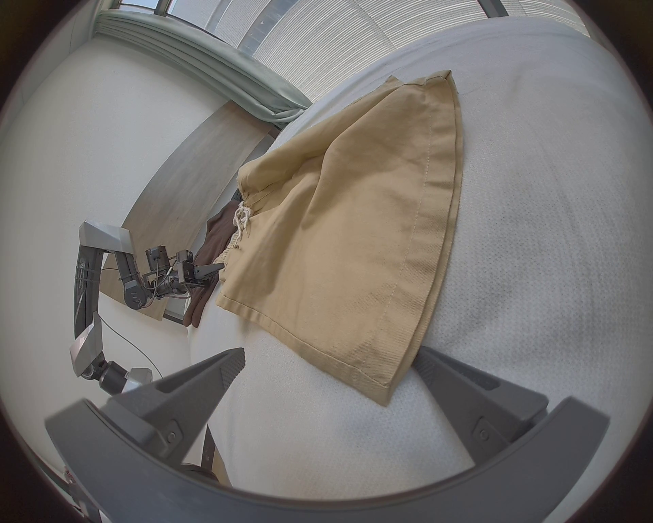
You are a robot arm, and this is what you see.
Query: Estimate the real-world distance between the point at (385, 374) and the point at (263, 201).
Result: 38 cm.
Query: Range to the point at (324, 184)?
Result: 16 cm.
Query: How far back from the lens is the point at (385, 374)?
Result: 7 cm.
Query: From where this photo was taken, how far away is the point at (396, 401)?
Result: 6 cm.
Query: camera to the point at (355, 226) distance pls
Result: 13 cm.
Query: Which sits closer to the camera, the point at (263, 201) or the point at (282, 288), in this frame?
Result: The point at (282, 288).
Query: Estimate the true distance between the point at (396, 401) and the point at (282, 288).
Result: 13 cm.
Query: What's the camera's distance to the point at (308, 110)?
Result: 86 cm.
